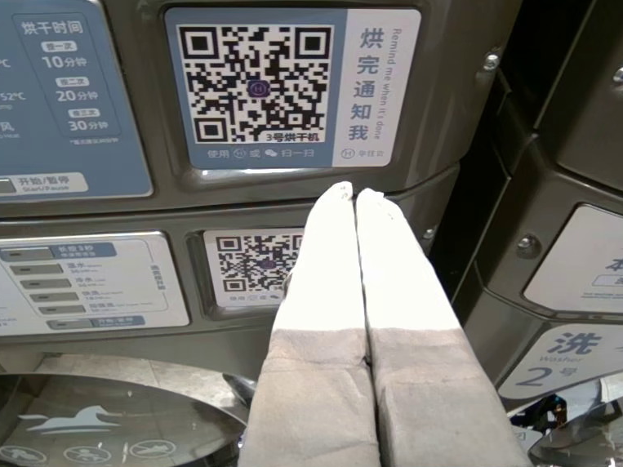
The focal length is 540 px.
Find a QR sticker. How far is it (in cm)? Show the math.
Location: (255, 66)
Edge pixels: (185, 84), (330, 84)
Size in pixels = 330 - 185 = 145 px
Real size ~ 6.1 cm
Depth = focal length * real size / size in pixels = 540 * 6.1 / 145 = 22.7 cm
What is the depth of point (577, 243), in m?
0.334
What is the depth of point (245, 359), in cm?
42.4
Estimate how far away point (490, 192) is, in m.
0.368
